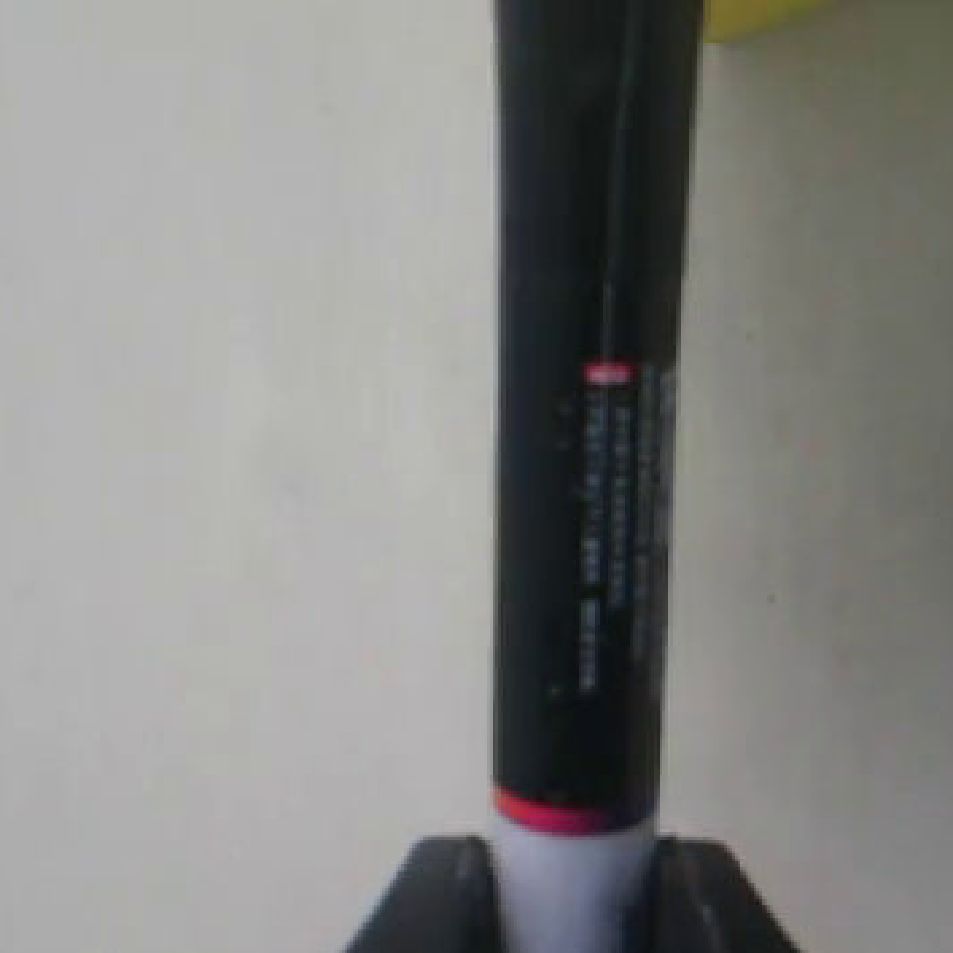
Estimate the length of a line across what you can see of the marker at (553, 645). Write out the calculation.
True span ≈ 1.3 cm
Opposite edges: (495, 645), (662, 646)
Span in pixels = √((662 - 495)² + (646 - 645)²) = 167 px
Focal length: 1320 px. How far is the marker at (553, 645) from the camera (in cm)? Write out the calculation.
Distance = focal length × true span / span in pixels = 1320 × 1.3 / 167 = 10.3 cm
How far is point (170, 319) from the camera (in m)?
0.209
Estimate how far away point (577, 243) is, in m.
0.094
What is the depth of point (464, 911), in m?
0.100
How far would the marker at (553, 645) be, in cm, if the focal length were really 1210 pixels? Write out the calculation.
Distance = focal length × true span / span in pixels = 1210 × 1.3 / 167 = 9.4 cm
